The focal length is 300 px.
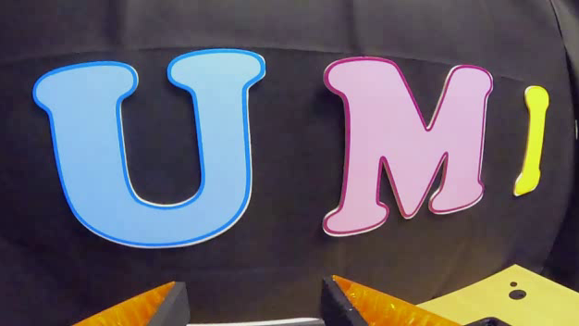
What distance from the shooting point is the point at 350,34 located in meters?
0.39

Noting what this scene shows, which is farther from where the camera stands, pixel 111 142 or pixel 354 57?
pixel 354 57

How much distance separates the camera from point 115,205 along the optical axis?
37.0 centimetres

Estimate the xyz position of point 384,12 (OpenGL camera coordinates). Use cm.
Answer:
(15.8, 26.2, -39.3)

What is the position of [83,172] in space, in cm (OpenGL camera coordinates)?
(-28.9, -1.9, -34.5)

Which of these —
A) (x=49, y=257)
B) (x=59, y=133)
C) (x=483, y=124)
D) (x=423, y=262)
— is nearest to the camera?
(x=59, y=133)

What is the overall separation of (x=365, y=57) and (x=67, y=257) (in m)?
0.62

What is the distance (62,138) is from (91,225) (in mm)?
158

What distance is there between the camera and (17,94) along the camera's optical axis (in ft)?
0.95

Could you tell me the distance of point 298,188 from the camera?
44.7 centimetres

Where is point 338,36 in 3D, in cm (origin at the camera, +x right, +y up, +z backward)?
(7.6, 20.5, -39.0)

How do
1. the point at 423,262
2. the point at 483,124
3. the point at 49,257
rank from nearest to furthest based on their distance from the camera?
1. the point at 49,257
2. the point at 483,124
3. the point at 423,262

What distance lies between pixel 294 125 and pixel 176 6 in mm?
255

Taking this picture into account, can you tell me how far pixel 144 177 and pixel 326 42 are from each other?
0.34m

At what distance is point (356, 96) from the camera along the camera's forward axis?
41.8cm

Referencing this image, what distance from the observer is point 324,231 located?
481 millimetres

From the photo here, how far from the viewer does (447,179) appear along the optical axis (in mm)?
503

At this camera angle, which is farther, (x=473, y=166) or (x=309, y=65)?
(x=473, y=166)

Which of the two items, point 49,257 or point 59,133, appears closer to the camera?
point 59,133

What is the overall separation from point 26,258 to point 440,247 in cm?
85.0

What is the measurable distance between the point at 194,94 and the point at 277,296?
0.43 m

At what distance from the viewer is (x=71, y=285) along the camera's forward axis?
40.6 cm

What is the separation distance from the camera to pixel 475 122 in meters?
0.48
